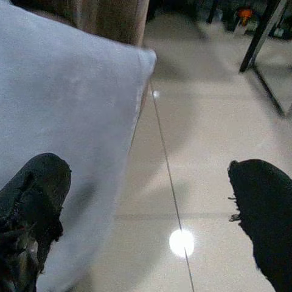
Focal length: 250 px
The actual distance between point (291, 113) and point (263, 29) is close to 16.1 in.
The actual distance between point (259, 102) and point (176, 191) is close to 24.7 in.
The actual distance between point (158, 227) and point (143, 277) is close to 5.3 in.
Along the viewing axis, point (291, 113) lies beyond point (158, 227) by 14.2 in.
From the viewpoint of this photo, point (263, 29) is 45.0 in away.
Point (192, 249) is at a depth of 25.8 in.
